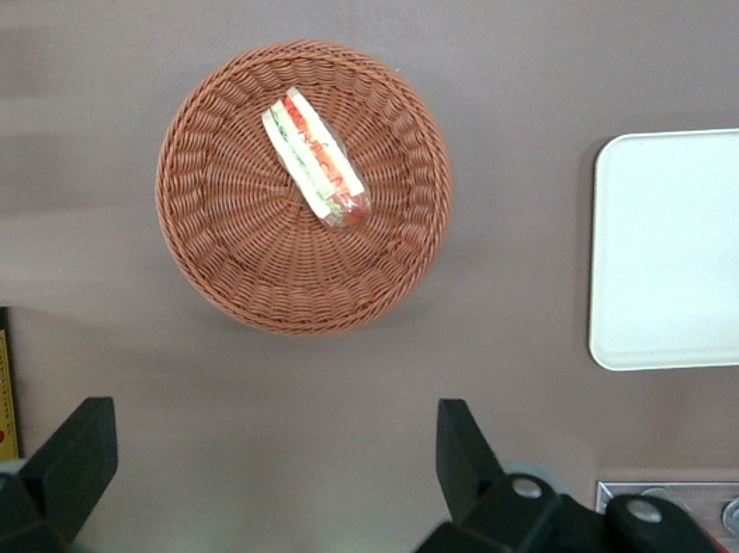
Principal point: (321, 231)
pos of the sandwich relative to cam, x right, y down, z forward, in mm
-7, -65, 485
